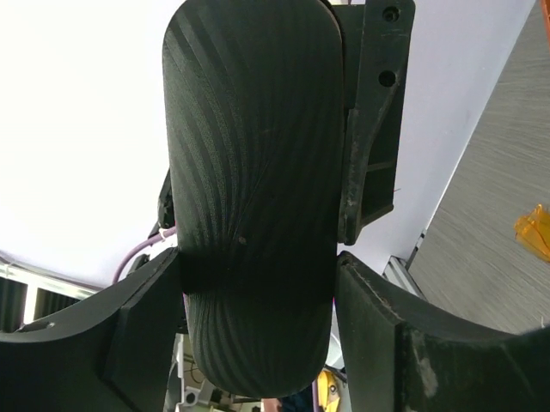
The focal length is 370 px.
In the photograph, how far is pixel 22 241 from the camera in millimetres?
825

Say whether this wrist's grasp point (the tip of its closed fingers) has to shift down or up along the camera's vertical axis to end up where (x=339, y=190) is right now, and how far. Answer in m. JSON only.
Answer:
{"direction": "up", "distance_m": 0.025}

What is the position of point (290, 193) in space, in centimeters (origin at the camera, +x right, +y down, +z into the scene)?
(0.5, -0.4, 12.3)

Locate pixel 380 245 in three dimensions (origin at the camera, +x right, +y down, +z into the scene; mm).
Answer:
(228, 85, 812)

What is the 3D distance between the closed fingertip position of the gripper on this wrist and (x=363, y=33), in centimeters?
11.0

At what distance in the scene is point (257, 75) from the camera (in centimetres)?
11.4

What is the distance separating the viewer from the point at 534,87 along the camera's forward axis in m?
0.525

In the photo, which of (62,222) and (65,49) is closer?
(65,49)

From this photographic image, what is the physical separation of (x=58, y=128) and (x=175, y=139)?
746 millimetres

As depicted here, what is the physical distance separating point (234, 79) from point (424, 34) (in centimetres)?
66.0

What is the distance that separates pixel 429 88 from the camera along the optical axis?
0.687 metres

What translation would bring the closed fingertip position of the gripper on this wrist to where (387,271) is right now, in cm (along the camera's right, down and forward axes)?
(25.0, 12.3, 66.3)

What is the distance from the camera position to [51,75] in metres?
0.703

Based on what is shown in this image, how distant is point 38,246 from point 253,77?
0.901 meters

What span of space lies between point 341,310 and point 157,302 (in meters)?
0.063

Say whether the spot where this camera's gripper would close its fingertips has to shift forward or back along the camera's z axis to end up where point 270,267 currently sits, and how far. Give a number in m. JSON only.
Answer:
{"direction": "back", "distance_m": 0.021}

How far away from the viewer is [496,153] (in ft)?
1.855

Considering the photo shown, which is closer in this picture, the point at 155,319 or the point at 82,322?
the point at 82,322

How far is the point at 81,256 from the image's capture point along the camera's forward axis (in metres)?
0.829

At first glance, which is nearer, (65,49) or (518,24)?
(518,24)

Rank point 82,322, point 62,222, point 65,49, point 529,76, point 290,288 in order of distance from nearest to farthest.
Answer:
point 82,322
point 290,288
point 529,76
point 65,49
point 62,222

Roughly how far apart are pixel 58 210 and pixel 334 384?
72.4cm

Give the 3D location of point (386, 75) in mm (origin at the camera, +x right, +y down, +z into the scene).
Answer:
(49, -57, 165)

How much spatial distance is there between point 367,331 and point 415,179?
70.5cm

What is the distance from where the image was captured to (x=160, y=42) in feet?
2.209

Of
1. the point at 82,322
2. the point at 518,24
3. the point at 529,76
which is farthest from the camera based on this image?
the point at 518,24

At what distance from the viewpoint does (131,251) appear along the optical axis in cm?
75.0
